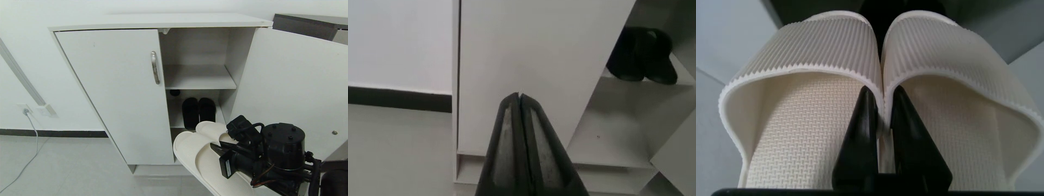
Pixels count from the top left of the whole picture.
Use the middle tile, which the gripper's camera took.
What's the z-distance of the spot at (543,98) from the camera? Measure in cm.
36.3
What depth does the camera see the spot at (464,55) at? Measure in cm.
30.6
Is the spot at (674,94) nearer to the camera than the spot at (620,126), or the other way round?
spot at (674,94)
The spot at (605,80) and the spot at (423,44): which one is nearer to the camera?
spot at (423,44)
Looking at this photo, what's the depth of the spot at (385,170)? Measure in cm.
49.2
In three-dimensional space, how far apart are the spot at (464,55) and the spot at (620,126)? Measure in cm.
36.8
